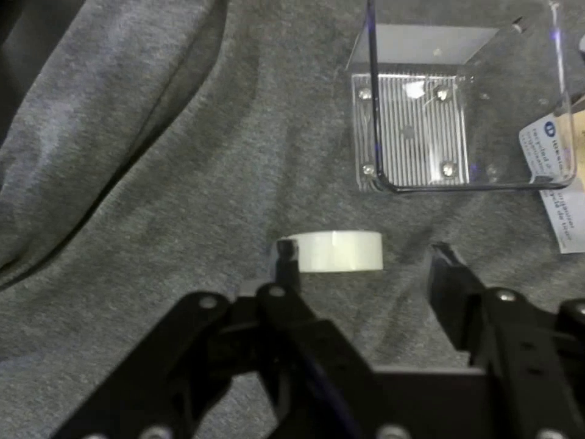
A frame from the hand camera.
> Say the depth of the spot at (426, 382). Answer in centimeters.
9.4 centimeters
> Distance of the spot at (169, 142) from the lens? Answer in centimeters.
24.8 centimeters
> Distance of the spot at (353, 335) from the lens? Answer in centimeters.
27.0 centimeters
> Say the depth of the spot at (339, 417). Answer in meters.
0.074 meters
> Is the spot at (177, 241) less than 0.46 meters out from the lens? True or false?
True
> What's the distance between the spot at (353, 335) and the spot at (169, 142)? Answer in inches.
6.1 inches
